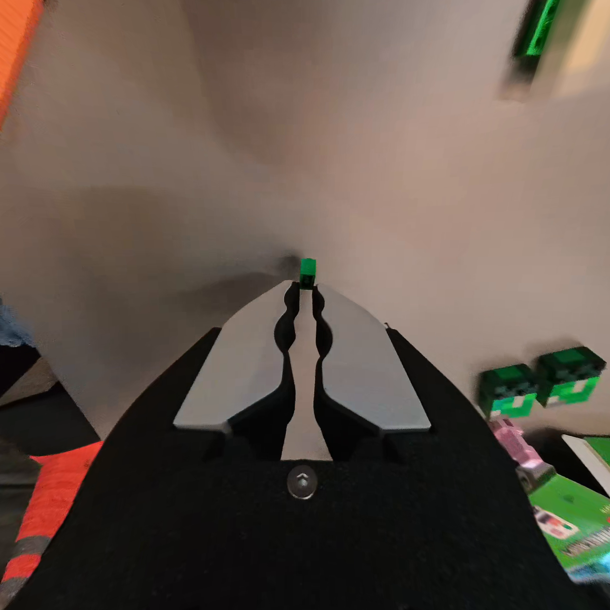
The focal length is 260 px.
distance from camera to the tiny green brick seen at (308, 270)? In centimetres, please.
About 13.4 cm.
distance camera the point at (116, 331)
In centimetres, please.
It's about 17.5 cm away.
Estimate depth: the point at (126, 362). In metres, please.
I'd say 0.191 m.
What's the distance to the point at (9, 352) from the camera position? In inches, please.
Roughly 15.1 in from the viewpoint.
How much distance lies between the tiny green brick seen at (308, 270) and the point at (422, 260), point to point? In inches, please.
Best guess: 2.9 in.
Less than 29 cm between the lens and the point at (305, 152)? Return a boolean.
true
